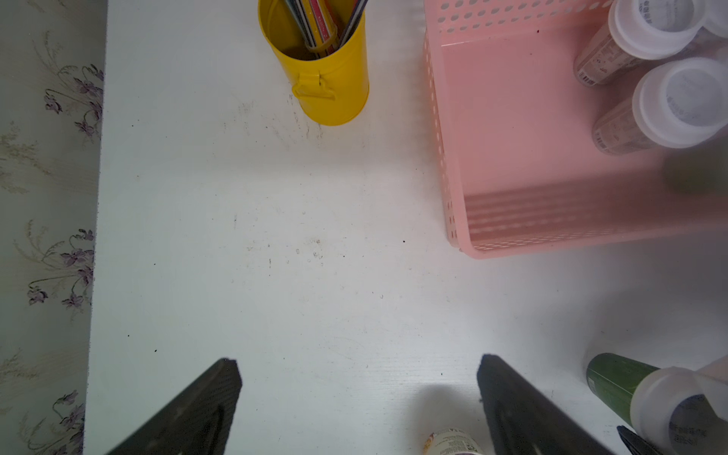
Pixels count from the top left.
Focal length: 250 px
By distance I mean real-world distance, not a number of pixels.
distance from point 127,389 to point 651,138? 24.1 inches
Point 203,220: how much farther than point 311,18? 4.0 inches
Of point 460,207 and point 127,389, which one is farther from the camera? point 127,389
